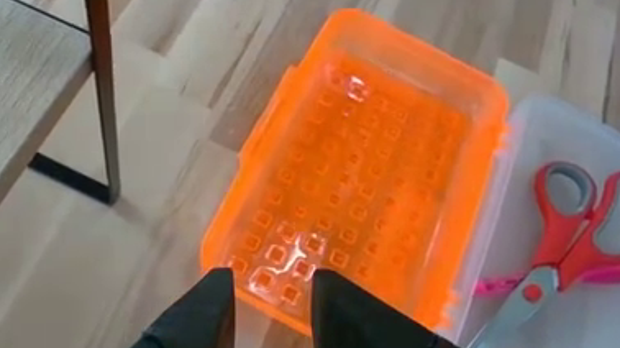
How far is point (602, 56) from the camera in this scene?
0.478 m

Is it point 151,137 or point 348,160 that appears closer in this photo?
point 151,137

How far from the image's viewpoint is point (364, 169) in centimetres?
36.4

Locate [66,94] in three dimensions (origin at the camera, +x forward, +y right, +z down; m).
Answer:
(0.174, -0.084, -0.028)

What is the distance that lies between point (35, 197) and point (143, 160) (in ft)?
0.227

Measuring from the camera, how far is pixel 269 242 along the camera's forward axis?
0.324 m

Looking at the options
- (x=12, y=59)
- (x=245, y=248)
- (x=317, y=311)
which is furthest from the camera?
(x=245, y=248)

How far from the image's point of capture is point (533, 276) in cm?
34.1

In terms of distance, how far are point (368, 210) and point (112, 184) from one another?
162 mm

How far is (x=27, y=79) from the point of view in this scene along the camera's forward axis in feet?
0.549

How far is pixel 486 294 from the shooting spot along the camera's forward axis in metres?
0.339

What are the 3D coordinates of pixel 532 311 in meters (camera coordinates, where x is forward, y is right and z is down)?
(0.331, 0.130, 0.082)

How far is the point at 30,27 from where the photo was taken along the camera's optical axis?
17.6 centimetres

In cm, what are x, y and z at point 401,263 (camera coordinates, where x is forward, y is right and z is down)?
(34.1, 5.6, 5.6)

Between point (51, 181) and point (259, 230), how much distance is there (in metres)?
0.130

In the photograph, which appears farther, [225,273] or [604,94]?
[604,94]

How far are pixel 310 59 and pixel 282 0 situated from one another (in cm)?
8.1

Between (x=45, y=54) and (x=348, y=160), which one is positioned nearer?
(x=45, y=54)

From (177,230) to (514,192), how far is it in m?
0.228

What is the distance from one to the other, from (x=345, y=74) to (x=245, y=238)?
0.147 m

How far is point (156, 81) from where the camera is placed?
0.354 metres

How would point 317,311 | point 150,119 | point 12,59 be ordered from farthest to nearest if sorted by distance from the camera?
point 150,119 → point 12,59 → point 317,311

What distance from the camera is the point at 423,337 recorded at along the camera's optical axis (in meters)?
0.076
